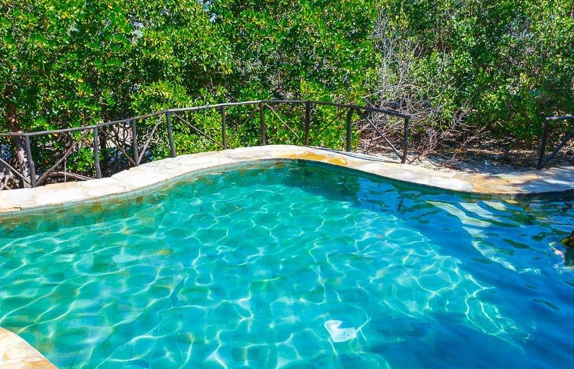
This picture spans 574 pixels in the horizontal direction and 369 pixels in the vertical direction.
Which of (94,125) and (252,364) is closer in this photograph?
(252,364)

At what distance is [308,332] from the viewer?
580 cm

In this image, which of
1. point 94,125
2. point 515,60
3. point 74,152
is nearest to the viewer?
point 94,125

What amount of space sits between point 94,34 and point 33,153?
12.3 feet

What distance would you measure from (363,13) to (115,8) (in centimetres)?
669

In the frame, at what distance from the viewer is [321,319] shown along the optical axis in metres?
6.02

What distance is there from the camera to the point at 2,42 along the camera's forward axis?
11.0m

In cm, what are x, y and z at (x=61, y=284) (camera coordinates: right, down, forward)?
(-291, 128, 636)

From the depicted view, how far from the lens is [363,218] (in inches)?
339

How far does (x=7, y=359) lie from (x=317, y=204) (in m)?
5.88

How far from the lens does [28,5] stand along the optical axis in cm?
1108

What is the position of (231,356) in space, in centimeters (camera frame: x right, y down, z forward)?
(-61, 183, 537)

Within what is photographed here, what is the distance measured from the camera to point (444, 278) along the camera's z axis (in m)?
6.96

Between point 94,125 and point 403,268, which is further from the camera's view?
point 94,125

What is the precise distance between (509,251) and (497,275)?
2.34 ft

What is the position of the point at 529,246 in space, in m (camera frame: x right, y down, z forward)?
(3.37, 0.90, 7.64)

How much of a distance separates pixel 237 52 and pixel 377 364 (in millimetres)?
10753

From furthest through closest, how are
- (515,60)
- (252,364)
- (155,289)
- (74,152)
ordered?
(515,60) → (74,152) → (155,289) → (252,364)

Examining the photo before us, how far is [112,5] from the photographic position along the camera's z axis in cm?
1209

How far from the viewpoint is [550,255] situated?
7.40 m

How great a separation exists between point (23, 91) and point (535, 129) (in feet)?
45.6

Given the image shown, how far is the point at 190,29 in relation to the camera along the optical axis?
13037 millimetres

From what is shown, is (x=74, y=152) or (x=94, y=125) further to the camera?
(x=74, y=152)
